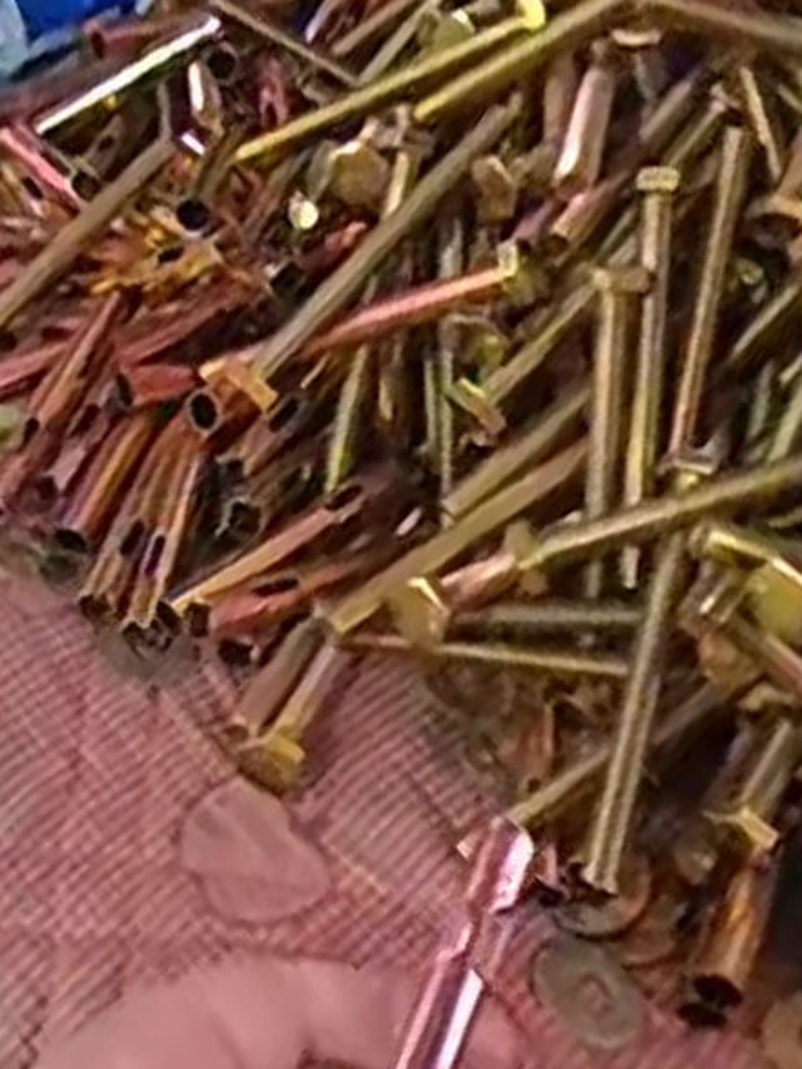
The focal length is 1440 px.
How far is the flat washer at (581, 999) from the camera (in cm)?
32.0
